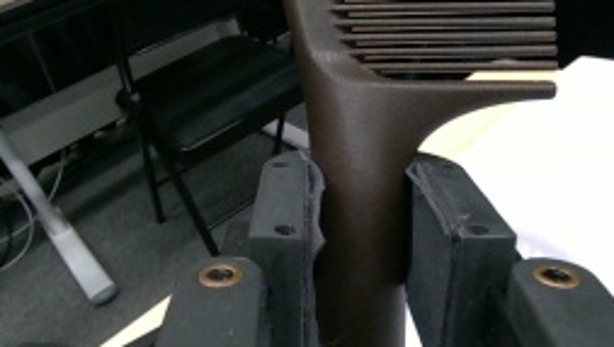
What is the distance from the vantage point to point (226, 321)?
6.3cm

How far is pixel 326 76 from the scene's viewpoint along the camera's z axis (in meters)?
0.097

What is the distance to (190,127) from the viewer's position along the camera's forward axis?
1086mm

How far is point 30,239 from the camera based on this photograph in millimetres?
1616

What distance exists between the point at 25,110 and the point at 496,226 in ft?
5.185

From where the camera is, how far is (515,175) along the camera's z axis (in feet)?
1.361

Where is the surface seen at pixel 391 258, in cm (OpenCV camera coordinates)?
(1.6, 1.6, 10.0)

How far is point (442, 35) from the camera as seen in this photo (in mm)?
98

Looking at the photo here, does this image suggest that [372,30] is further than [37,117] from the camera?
No

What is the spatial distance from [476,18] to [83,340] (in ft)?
4.447

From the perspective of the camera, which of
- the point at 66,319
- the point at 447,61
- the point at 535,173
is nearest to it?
the point at 447,61

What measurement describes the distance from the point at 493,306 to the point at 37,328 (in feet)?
4.827

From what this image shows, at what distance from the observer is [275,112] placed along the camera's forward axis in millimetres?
1148

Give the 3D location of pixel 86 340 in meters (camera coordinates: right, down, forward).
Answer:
(-0.525, 0.399, 1.250)

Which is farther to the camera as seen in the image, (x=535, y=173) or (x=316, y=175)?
(x=535, y=173)

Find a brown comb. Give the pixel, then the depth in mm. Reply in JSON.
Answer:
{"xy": [379, 137], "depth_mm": 97}

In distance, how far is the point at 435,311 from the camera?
0.083 m

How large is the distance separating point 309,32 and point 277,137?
1.562 metres
